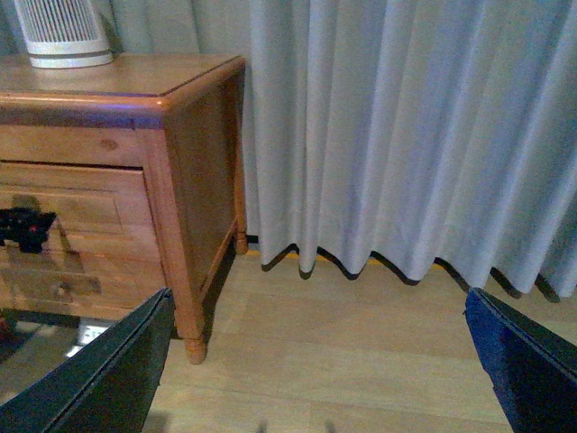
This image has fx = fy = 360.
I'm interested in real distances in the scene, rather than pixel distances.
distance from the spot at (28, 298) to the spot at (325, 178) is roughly 0.62 m
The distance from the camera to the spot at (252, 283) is 0.92 m.
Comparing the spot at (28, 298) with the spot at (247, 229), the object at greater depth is the spot at (247, 229).
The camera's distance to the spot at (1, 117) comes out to 0.44 m.
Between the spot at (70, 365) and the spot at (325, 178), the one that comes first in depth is the spot at (70, 365).
